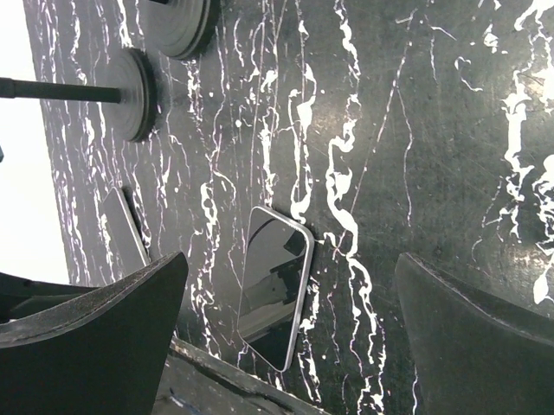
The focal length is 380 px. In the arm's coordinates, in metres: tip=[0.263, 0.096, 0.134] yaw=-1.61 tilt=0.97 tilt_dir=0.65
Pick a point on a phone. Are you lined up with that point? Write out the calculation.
Phone: at (280, 241)
Spot straight below the gripper: (423, 218)
Offset right in the picture ≈ -0.125 m
Offset up in the picture ≈ -0.037 m
Picture right, in the arm's axes = (cos(yaw), sin(yaw)) = (cos(-1.61), sin(-1.61)) = (-0.039, -0.999)
Picture up, in the arm's axes = (-sin(yaw), cos(yaw)) = (0.999, -0.039)
Move = offset right * picture right + offset up * picture up = -0.125 * (-0.039, -0.999) + (-0.037) * (0.999, -0.039) = (-0.032, 0.126) m
Target = tip + move = (0.263, 0.096) + (-0.032, 0.126) = (0.231, 0.222) m
Length of the move = sqrt((-0.032)^2 + 0.126^2) = 0.130 m
Lined up (within 0.02 m)? 0.130 >= 0.02, so no
